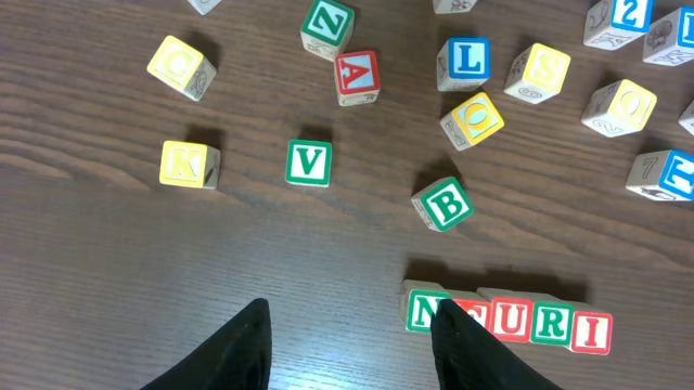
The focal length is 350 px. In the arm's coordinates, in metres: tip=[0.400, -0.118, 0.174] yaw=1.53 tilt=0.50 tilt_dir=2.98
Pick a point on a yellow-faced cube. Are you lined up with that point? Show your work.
Yellow-faced cube: at (189, 169)
Spot straight below the gripper: (332, 248)
Error right in the picture ≈ -0.100 m
Error up in the picture ≈ 0.057 m
Picture right, in the arm's axes = (cos(yaw), sin(yaw)) = (cos(1.53), sin(1.53)) = (0.041, 0.999)
Picture up, in the arm's axes = (-sin(yaw), cos(yaw)) = (-0.999, 0.041)
Move = error right * picture right + error up * picture up = -0.100 * (0.041, 0.999) + 0.057 * (-0.999, 0.041) = (-0.061, -0.098) m
Goal = tip + move = (0.400, -0.118) + (-0.061, -0.098) = (0.339, -0.216) m
Length of the move = sqrt((-0.061)^2 + (-0.098)^2) = 0.115 m
Lined up (within 0.02 m)? 0.115 >= 0.02, so no
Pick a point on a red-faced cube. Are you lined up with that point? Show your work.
Red-faced cube: at (358, 80)
Spot straight below the gripper: (332, 248)
Error right in the picture ≈ 0.015 m
Error up in the picture ≈ 0.121 m
Picture right, in the arm's axes = (cos(yaw), sin(yaw)) = (cos(1.53), sin(1.53)) = (0.041, 0.999)
Picture up, in the arm's axes = (-sin(yaw), cos(yaw)) = (-0.999, 0.041)
Move = error right * picture right + error up * picture up = 0.015 * (0.041, 0.999) + 0.121 * (-0.999, 0.041) = (-0.120, 0.020) m
Goal = tip + move = (0.400, -0.118) + (-0.120, 0.020) = (0.280, -0.098) m
Length of the move = sqrt((-0.120)^2 + 0.020^2) = 0.122 m
Lined up (within 0.02 m)? 0.122 >= 0.02, so no
